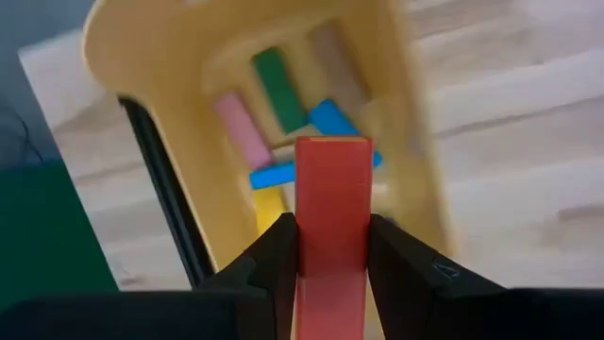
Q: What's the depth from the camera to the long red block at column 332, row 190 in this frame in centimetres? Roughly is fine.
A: approximately 9 cm
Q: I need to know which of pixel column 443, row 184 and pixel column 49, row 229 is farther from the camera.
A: pixel column 49, row 229
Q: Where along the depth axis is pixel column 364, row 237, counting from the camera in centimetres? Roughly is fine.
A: approximately 9 cm
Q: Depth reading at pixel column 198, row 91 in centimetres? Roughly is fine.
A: approximately 28 cm
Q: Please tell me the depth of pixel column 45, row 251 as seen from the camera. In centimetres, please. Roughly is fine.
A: approximately 101 cm
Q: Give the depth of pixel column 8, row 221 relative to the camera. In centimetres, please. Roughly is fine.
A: approximately 101 cm
